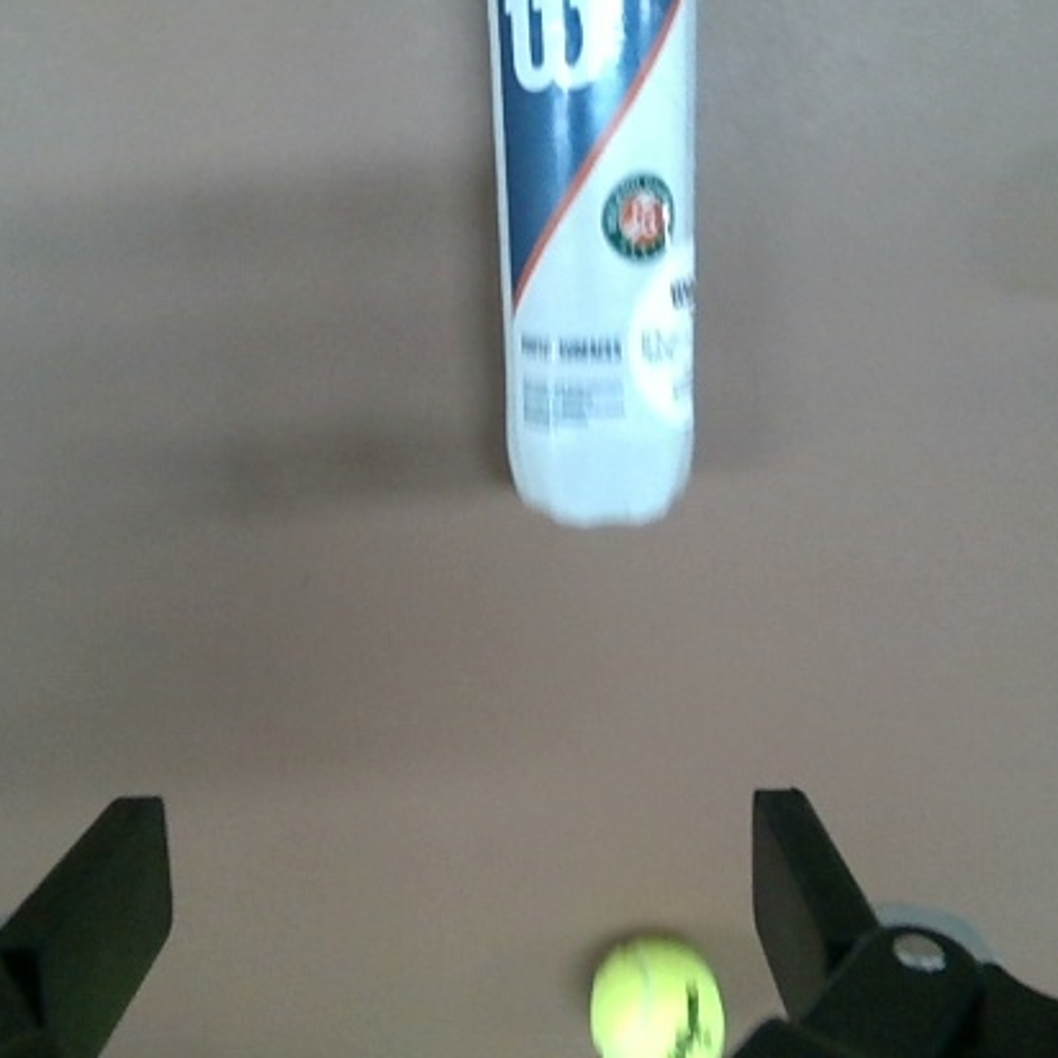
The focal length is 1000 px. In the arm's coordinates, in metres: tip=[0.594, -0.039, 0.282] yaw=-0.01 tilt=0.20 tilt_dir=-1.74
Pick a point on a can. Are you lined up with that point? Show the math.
Can: at (591, 24)
Where the gripper would land: (511, 419)
Offset right in the picture ≈ 0.028 m
Offset up in the picture ≈ 0.139 m
Picture right, in the arm's axes = (cos(yaw), sin(yaw)) = (cos(-0.01), sin(-0.01)) = (1.000, -0.010)
Picture up, in the arm's axes = (-sin(yaw), cos(yaw)) = (0.010, 1.000)
Move = offset right × picture right + offset up × picture up = 0.028 × (1.000, -0.010) + 0.139 × (0.010, 1.000) = (0.029, 0.139) m
Goal = tip + move = (0.594, -0.039) + (0.029, 0.139) = (0.623, 0.100) m
Distance to move = √(0.029² + 0.139²) = 0.142 m
Lined up (within 0.02 m)? 0.142 ≥ 0.02, so no
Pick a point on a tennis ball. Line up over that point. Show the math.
Tennis ball: at (656, 995)
Where the gripper would land: (511, 419)
Offset right in the picture ≈ 0.066 m
Offset up in the picture ≈ -0.296 m
Picture right, in the arm's axes = (cos(yaw), sin(yaw)) = (cos(-0.01), sin(-0.01)) = (1.000, -0.010)
Picture up, in the arm's axes = (-sin(yaw), cos(yaw)) = (0.010, 1.000)
Move = offset right × picture right + offset up × picture up = 0.066 × (1.000, -0.010) + (-0.296) × (0.010, 1.000) = (0.063, -0.297) m
Goal = tip + move = (0.594, -0.039) + (0.063, -0.297) = (0.657, -0.336) m
Distance to move = √(0.063² + (-0.297)²) = 0.304 m
Lined up before the move (within 0.02 m)? 0.304 ≥ 0.02, so no
